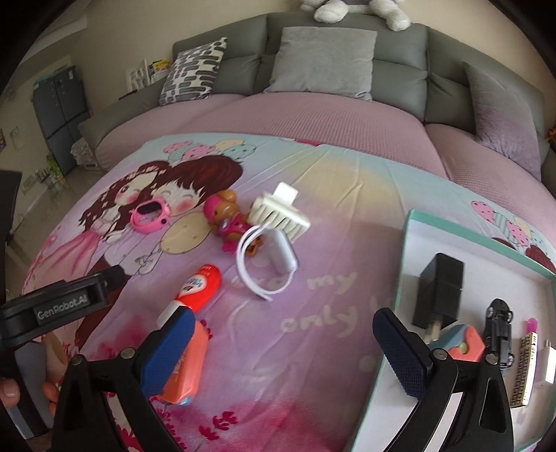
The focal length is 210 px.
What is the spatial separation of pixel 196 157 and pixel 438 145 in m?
0.65

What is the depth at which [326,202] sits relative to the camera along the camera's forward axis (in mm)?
242

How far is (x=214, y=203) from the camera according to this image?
0.673 ft

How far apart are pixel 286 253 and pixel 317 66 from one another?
30.35 inches

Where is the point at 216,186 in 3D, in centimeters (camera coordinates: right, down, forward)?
(-8.8, -8.0, 27.3)

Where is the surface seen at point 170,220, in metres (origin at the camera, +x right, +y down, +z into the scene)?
(-0.143, -0.032, 0.248)

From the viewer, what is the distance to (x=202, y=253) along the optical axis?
0.693 ft

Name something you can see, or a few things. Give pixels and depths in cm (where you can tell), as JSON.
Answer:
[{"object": "red tube", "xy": [199, 290], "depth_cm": 15.5}, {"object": "tray", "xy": [405, 250]}]

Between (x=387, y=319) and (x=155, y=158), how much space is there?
1.515 feet

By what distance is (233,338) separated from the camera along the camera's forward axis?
0.509ft

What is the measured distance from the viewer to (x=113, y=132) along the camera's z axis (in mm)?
761

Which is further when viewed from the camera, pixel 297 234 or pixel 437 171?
pixel 437 171

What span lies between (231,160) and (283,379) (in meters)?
0.30

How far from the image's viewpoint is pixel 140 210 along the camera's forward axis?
25.3 centimetres

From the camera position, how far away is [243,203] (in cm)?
24.7

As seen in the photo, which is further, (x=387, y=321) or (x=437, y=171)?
(x=437, y=171)

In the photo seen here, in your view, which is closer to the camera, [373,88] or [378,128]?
[378,128]

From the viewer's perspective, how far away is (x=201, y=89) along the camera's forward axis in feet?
2.55
